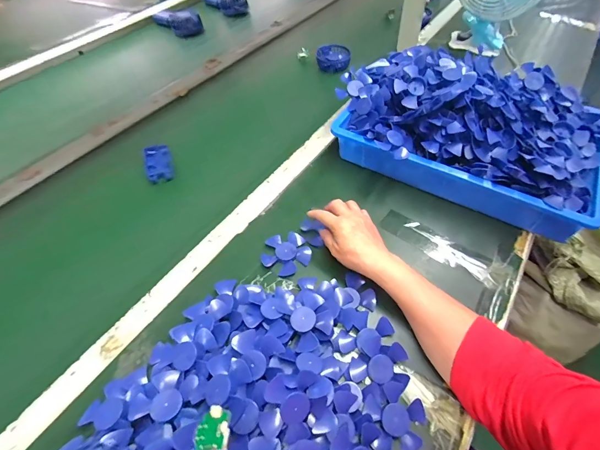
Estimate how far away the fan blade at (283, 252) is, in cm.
49.4
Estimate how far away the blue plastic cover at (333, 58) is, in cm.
85.3
